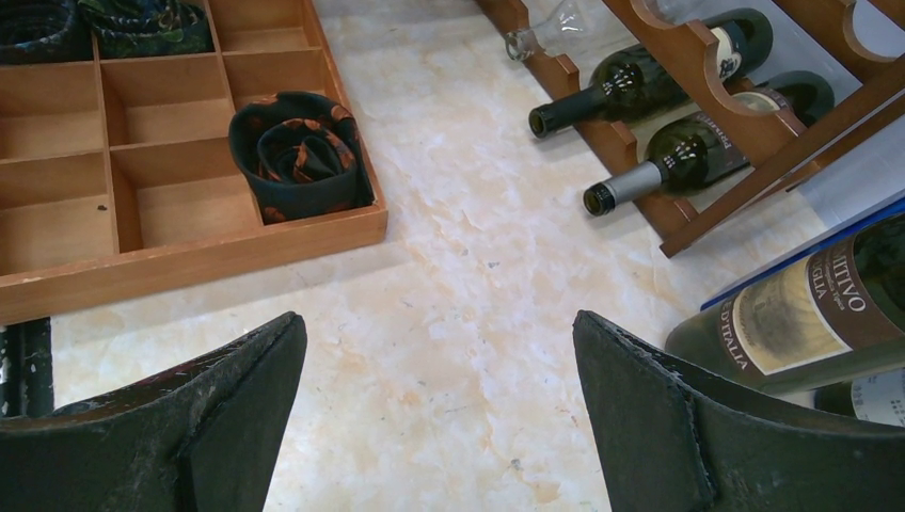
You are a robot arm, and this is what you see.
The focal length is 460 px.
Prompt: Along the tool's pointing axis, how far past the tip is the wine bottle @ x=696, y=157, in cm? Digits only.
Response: 25.8

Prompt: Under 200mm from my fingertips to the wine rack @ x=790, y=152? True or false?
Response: False.

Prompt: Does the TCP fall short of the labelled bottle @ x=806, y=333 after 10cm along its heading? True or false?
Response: False.

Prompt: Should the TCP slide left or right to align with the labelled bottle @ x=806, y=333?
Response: right

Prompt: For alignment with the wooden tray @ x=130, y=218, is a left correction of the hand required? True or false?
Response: True.

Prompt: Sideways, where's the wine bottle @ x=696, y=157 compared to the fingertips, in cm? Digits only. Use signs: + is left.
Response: -22.5

